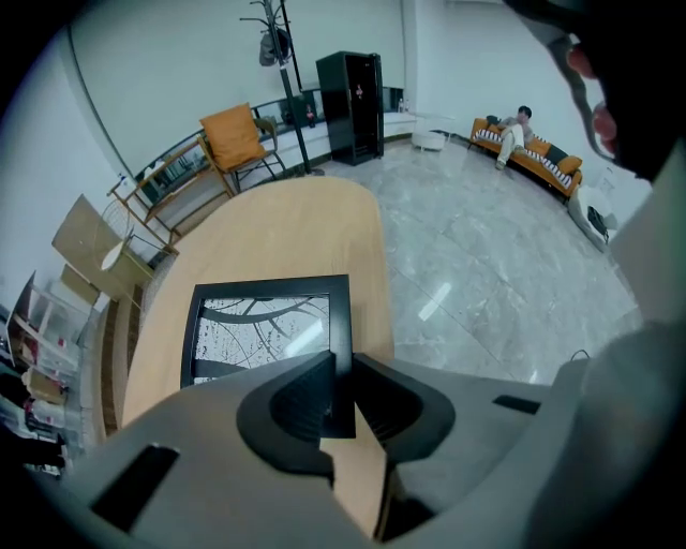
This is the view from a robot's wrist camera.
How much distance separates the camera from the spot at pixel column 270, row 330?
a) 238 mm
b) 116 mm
b) 116 mm
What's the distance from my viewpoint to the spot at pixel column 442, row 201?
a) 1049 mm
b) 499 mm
a) 1049 mm
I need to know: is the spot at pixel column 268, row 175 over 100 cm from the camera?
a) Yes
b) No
a) Yes
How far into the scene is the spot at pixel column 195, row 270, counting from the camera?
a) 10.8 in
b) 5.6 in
a) 10.8 in
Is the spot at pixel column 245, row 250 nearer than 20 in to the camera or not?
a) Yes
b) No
a) Yes
